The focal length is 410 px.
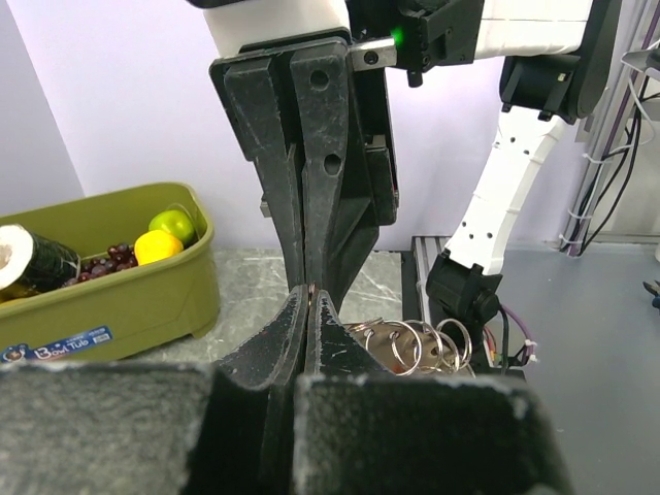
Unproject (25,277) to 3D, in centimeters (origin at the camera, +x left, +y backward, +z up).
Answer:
(43.6, -57.3, -4.0)

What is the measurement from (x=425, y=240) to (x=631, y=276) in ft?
1.198

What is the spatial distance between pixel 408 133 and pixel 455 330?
36.6 cm

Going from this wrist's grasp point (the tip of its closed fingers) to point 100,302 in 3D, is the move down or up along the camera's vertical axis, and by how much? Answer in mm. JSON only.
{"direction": "down", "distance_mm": 48}

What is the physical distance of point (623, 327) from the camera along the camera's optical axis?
0.606m

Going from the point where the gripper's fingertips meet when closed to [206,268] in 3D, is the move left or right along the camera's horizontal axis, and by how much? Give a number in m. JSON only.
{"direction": "left", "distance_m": 0.171}

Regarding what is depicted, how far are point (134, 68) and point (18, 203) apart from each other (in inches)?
12.70

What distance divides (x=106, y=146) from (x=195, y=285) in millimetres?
435

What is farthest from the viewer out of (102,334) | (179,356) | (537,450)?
(179,356)

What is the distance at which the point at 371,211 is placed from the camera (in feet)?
0.685

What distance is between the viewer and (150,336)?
573 millimetres

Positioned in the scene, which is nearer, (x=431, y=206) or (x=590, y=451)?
(x=590, y=451)

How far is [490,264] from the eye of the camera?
48.2 cm

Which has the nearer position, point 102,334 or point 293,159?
point 293,159

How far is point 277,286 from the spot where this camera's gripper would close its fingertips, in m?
0.590

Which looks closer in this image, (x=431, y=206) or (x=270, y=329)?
(x=270, y=329)

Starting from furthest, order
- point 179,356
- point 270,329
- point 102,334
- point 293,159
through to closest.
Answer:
point 179,356, point 102,334, point 293,159, point 270,329

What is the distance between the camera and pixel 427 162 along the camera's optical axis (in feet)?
2.479

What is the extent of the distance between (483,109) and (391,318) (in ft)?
1.286

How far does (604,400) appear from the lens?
50.4 cm

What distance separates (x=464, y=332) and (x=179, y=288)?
0.393 m

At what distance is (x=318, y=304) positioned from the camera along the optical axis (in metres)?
0.126

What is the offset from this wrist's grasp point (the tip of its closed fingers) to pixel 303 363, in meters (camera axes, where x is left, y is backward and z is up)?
(-0.001, 0.064, -0.006)

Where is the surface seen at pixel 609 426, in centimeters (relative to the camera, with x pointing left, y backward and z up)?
(-33.5, -47.5, -21.0)

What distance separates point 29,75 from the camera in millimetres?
725

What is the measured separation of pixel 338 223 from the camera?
193mm

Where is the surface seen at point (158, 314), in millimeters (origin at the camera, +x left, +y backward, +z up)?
(236, -557, -89)
